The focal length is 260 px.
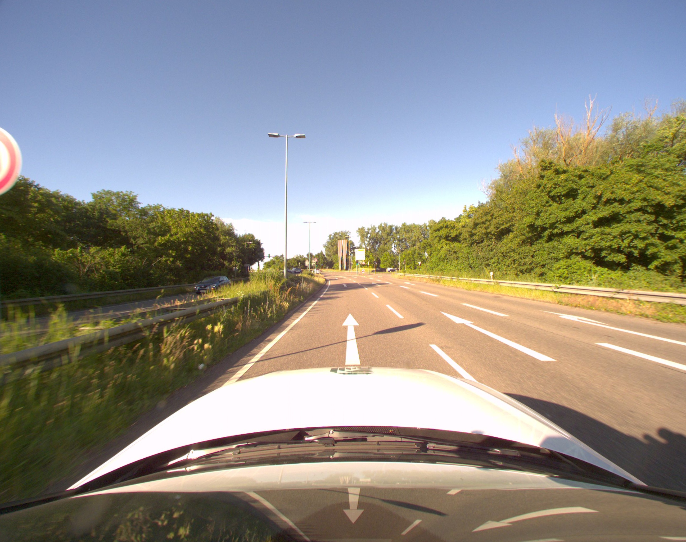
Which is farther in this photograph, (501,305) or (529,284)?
(529,284)

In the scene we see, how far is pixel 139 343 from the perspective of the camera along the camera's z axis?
14.1 ft

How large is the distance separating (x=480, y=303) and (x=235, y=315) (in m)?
9.35

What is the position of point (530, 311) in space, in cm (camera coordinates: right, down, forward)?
(618, 140, 868)

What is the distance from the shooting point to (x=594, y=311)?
28.2 feet

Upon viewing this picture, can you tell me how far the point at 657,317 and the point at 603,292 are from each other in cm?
202

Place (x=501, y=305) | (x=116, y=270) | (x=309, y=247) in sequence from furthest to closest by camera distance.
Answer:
(x=309, y=247) → (x=116, y=270) → (x=501, y=305)

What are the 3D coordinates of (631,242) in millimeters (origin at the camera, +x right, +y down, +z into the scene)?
(14134, -1343, 12766)

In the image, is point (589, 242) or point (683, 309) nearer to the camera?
point (683, 309)

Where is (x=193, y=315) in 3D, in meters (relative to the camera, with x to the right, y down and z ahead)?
(-3.10, 0.91, 5.16)

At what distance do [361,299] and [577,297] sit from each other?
870 cm

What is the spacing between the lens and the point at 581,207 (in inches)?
553

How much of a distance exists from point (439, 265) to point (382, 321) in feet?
90.0

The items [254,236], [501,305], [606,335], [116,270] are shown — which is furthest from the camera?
[254,236]

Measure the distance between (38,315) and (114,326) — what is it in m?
13.0

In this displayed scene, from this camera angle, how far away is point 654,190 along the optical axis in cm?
1200

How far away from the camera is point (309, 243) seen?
46.1 m

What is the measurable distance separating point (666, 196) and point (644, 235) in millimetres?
2145

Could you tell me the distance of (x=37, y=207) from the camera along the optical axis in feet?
104

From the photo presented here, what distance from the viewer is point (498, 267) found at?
2058 centimetres

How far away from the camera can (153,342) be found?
4275 mm

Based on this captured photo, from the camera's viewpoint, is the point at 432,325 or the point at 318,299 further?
the point at 318,299

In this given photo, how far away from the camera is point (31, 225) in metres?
29.5
